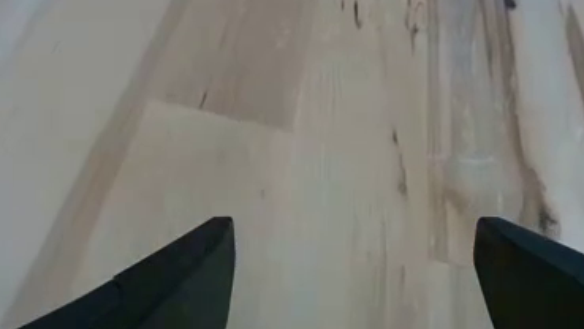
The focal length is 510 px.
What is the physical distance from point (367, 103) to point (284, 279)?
0.068 meters

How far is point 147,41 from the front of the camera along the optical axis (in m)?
0.164

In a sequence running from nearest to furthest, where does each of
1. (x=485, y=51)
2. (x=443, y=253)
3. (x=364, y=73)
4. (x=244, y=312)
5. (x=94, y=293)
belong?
(x=94, y=293)
(x=244, y=312)
(x=443, y=253)
(x=364, y=73)
(x=485, y=51)

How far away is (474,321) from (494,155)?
0.193 feet

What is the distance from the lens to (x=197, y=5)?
178mm

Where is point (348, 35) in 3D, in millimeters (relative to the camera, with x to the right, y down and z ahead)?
(21, -47, 186)

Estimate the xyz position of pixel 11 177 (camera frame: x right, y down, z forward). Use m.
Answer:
(-0.071, 0.003, 0.131)

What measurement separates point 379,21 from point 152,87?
0.091 metres

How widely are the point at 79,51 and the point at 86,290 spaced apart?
0.250 ft

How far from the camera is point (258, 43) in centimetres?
17.4

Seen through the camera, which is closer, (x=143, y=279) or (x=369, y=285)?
(x=143, y=279)

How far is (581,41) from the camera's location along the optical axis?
0.704 feet

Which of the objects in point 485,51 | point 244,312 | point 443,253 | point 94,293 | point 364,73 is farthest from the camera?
point 485,51

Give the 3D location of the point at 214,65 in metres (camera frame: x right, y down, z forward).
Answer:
(-0.025, -0.032, 0.165)

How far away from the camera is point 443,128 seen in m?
0.171

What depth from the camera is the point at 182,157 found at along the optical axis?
0.144 metres

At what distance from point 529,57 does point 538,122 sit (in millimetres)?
34

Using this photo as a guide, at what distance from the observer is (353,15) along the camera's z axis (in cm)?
19.3

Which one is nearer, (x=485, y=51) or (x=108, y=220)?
(x=108, y=220)

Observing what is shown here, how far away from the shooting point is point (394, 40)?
0.189 meters

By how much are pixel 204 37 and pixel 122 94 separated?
3.6cm

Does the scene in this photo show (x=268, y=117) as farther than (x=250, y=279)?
Yes

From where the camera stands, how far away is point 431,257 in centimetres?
14.4
